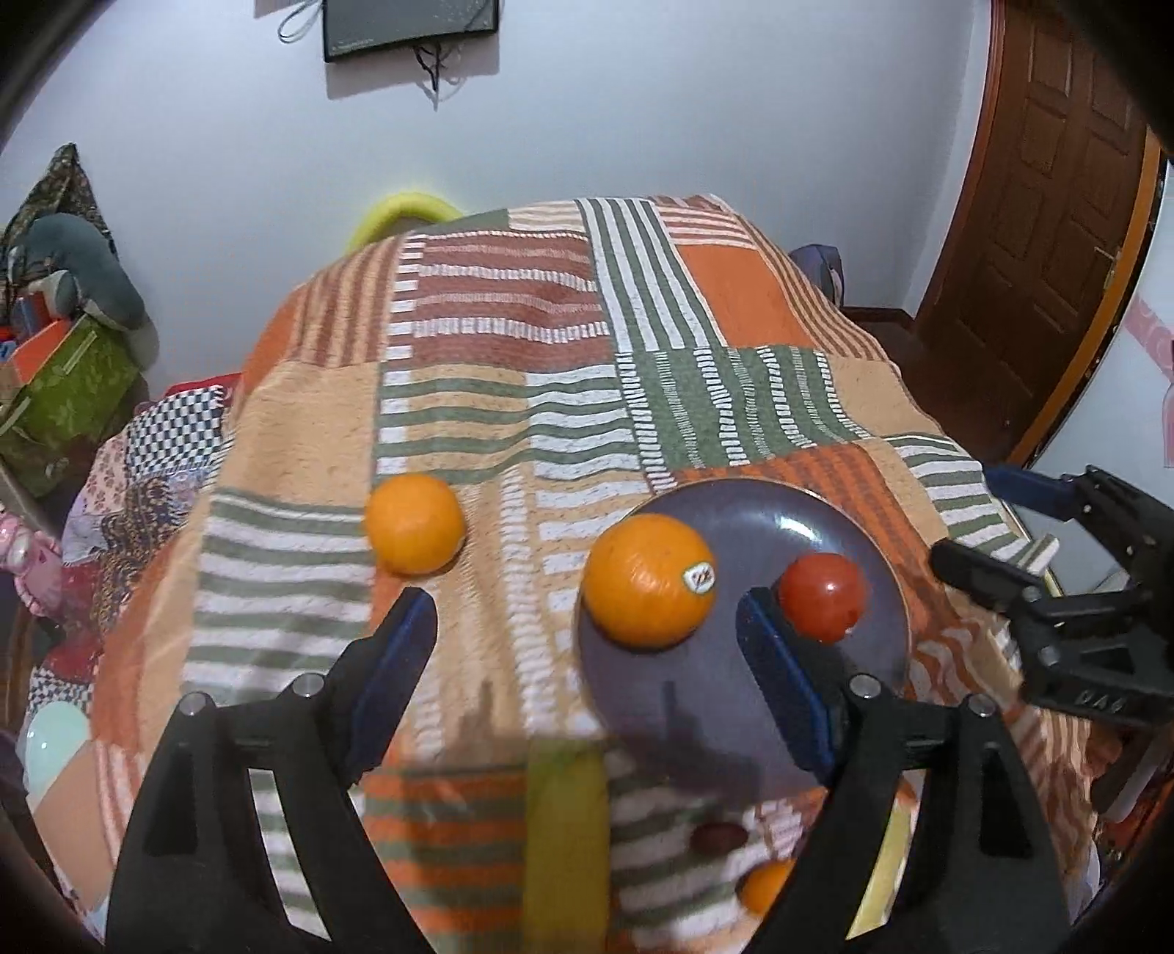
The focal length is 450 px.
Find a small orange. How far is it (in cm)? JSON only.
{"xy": [650, 577], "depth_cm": 20.0}
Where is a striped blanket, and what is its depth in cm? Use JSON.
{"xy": [572, 362], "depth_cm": 37.9}
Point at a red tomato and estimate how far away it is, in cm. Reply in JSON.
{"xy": [821, 588], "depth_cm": 19.5}
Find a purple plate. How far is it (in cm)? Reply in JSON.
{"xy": [687, 710], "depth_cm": 20.2}
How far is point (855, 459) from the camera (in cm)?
31.7
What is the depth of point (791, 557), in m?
0.254
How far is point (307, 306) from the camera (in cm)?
35.7
